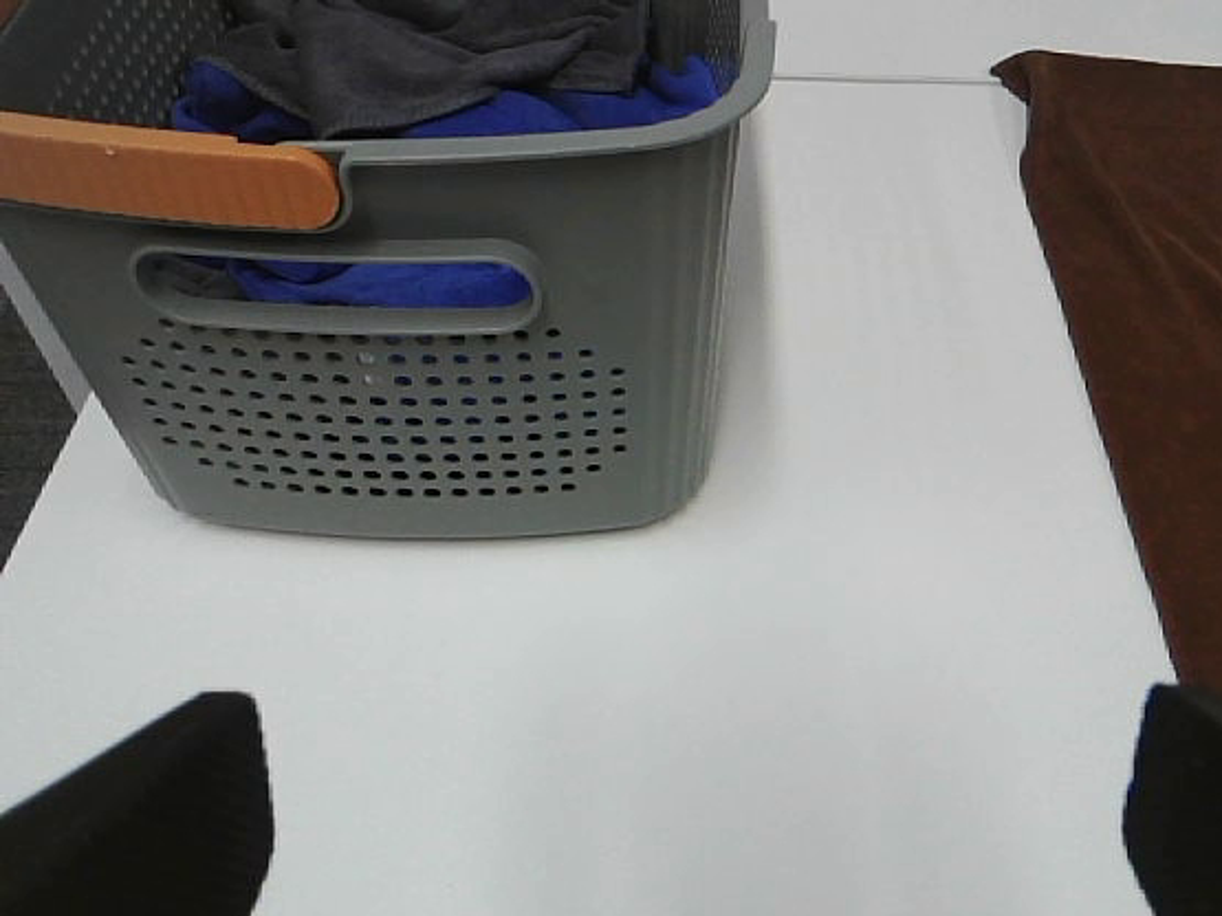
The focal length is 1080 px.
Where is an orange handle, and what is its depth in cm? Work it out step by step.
Location: (159, 175)
Opposite edges: (163, 220), (173, 130)
Apparent size = sqrt((173 - 163)**2 + (220 - 130)**2) = 91 px
Real size ~ 2.5 cm
Distance from the camera = focal length * real size / apparent size = 1080 * 2.5 / 91 = 29.7 cm
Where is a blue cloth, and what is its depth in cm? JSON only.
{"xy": [216, 104], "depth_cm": 50.0}
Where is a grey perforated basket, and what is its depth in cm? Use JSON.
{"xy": [555, 412], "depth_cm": 38.6}
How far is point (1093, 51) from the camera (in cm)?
72.8
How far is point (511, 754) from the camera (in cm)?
38.9
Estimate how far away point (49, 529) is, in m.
0.449
